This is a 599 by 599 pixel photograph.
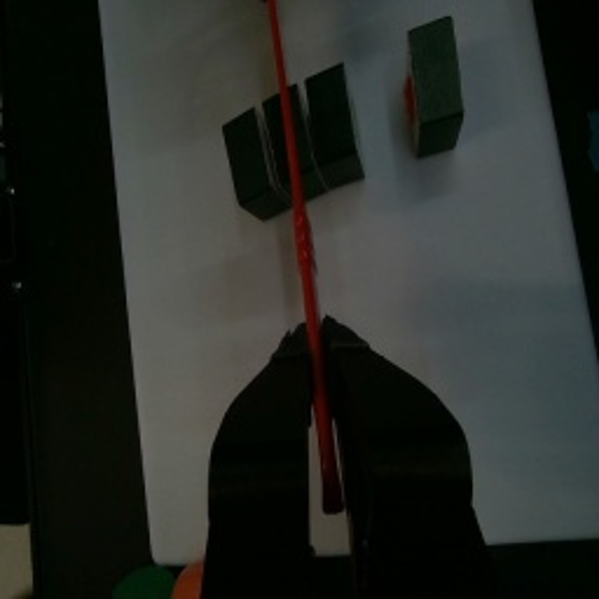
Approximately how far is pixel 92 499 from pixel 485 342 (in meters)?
0.280

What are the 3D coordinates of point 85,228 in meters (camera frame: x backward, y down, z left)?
(-0.276, -0.041, 0.165)

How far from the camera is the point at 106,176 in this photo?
0.273 m

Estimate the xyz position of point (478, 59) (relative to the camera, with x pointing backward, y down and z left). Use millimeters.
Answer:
(-208, -103, -101)

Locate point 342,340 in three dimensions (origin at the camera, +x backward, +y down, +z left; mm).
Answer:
(-116, 10, -13)

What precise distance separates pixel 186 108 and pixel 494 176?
0.203 m

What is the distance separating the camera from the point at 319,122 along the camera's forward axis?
184 millimetres

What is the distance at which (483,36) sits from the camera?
0.680 feet

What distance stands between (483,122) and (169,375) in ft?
0.757

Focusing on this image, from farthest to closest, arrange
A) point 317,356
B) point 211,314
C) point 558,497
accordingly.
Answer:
point 211,314 > point 558,497 > point 317,356

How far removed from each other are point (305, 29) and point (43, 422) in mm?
290

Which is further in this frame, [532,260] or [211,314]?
[211,314]

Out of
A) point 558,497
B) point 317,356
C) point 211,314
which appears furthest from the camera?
point 211,314

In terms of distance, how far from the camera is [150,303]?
259 millimetres

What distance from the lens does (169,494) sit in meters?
0.250

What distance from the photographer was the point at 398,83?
0.219 metres

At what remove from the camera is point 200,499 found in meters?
0.244

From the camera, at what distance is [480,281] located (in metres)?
0.204

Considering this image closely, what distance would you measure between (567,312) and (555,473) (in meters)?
0.064

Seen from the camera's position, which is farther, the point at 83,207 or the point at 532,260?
the point at 83,207

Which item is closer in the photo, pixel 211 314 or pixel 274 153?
pixel 274 153

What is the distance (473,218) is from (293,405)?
0.165 m

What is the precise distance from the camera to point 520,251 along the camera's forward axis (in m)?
0.199
